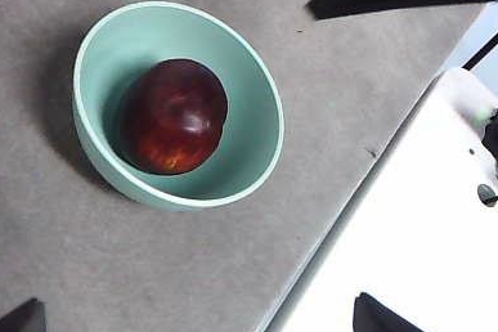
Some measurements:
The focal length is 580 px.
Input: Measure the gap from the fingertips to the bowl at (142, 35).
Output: About 25 centimetres straight-line.
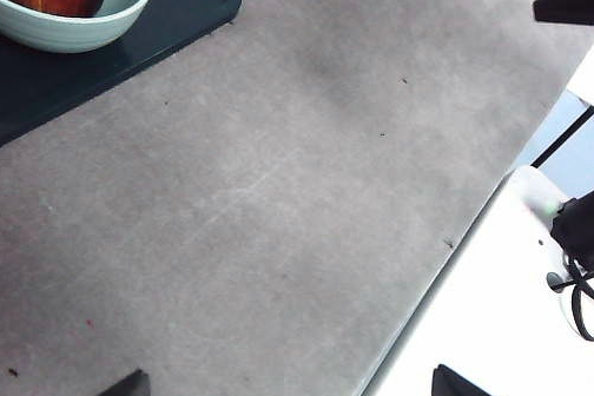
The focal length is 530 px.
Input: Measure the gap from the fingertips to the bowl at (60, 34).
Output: About 27 centimetres straight-line.
